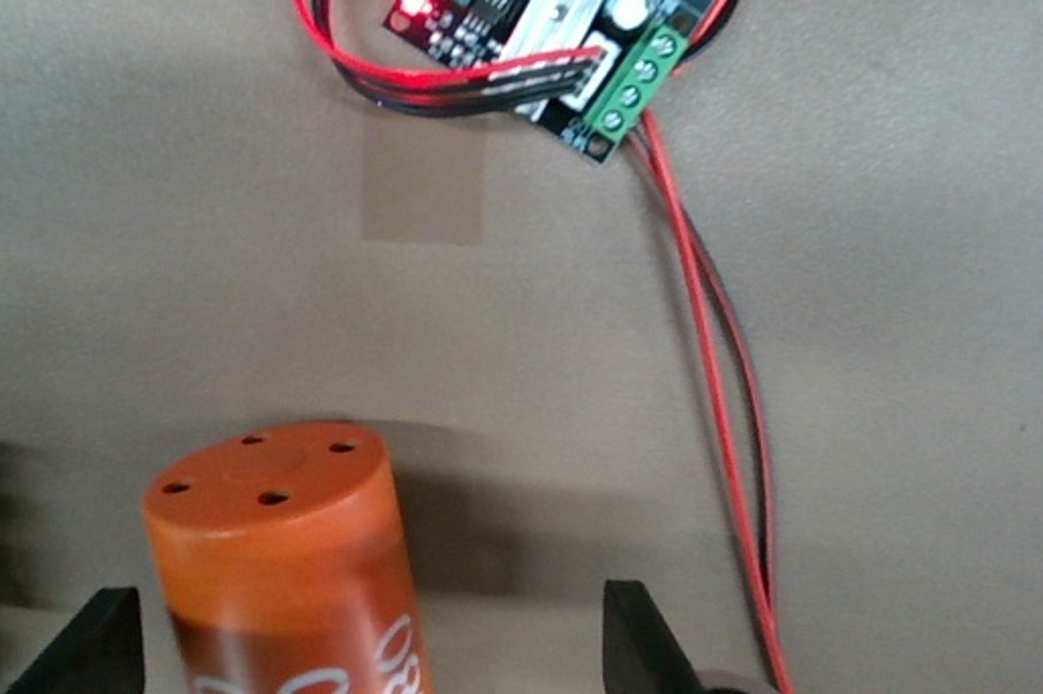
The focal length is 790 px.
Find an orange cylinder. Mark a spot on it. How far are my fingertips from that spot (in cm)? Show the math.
Where the fingertips would meet: at (377, 602), depth ≈ 16.4 cm
Orange cylinder: at (279, 544), depth ≈ 12.7 cm
Forward = object depth - fingertip depth = 12.7 - 16.4 = -3.7 cm
Right of the fingertips ≈ -1.4 cm
Down from the fingertips ≈ -2.3 cm
Distance = √(forward² + right² + down²) = √((-3.7)² + (-1.4)² + (-2.3)²) = 4.6 cm
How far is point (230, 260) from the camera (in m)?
0.158
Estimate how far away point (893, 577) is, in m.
0.171
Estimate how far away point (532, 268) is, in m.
0.157
